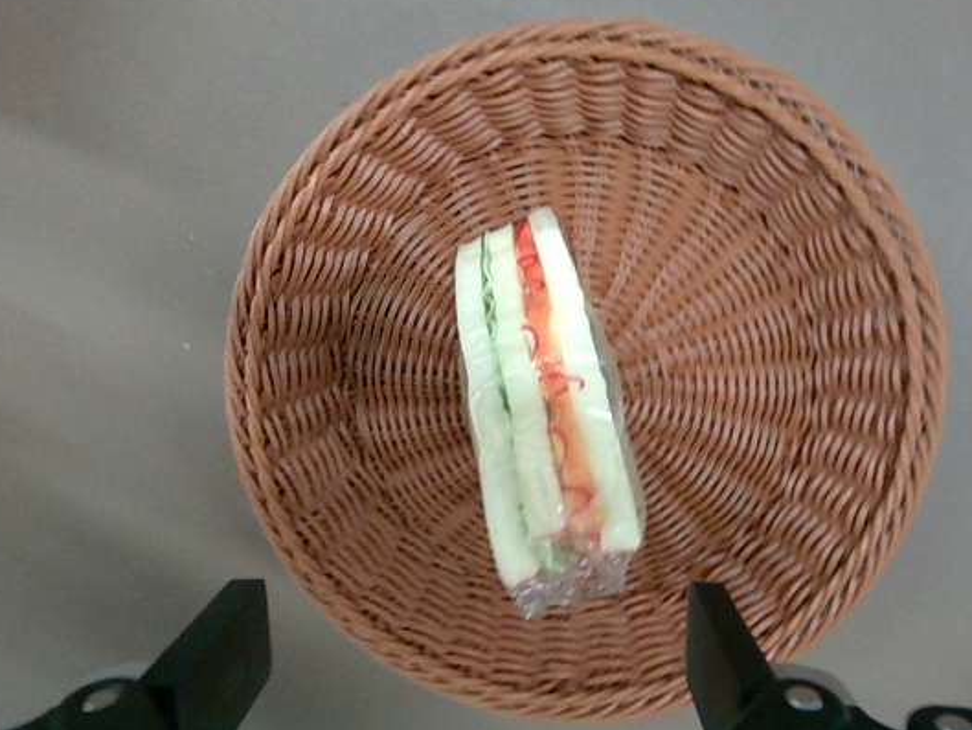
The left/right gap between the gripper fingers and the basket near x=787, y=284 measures 5 in right.
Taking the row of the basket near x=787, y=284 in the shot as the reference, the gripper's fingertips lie below it.
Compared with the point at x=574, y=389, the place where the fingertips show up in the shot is lower.
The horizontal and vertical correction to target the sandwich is 1 in right and 1 in up.
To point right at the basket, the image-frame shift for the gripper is up.
